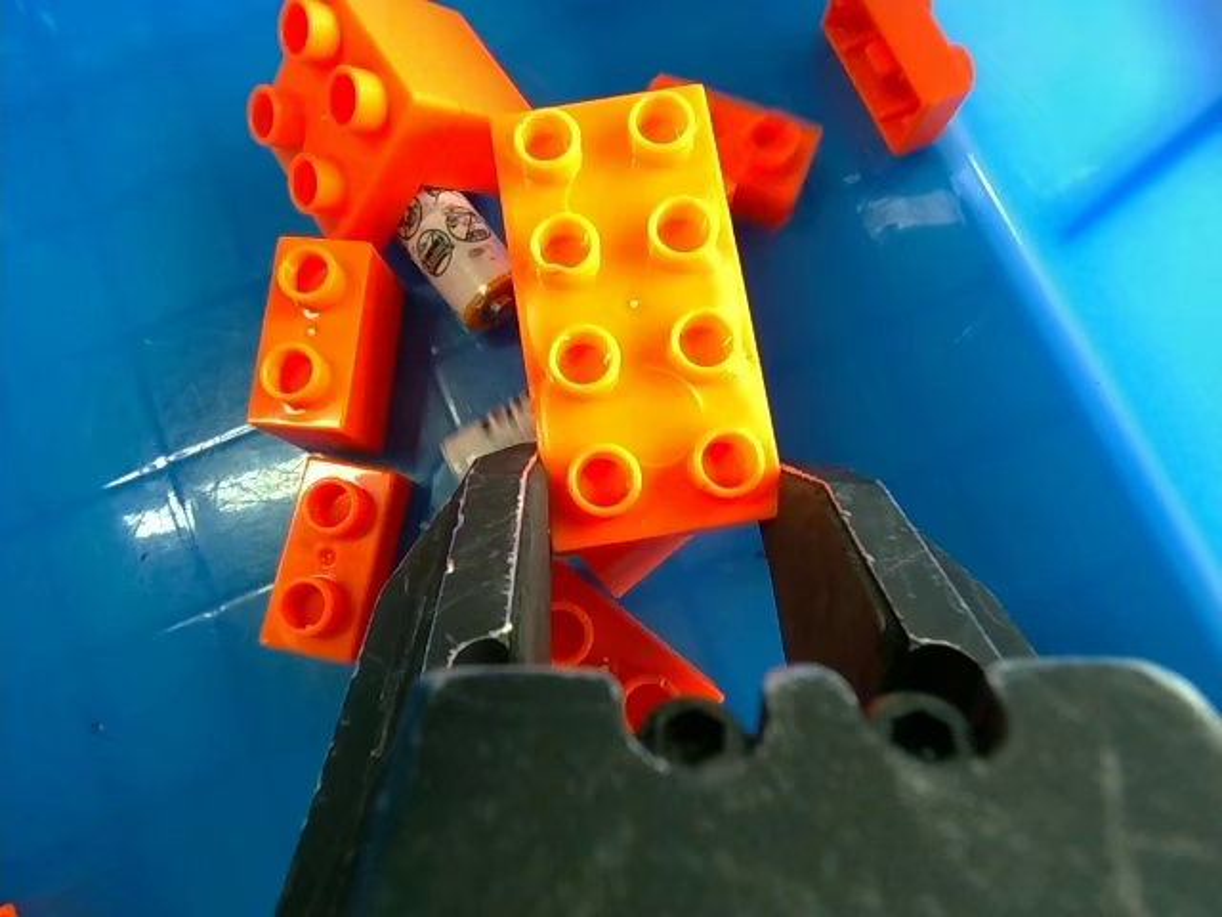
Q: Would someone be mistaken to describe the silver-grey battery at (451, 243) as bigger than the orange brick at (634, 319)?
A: Yes.
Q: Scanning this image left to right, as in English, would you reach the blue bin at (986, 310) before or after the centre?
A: After.
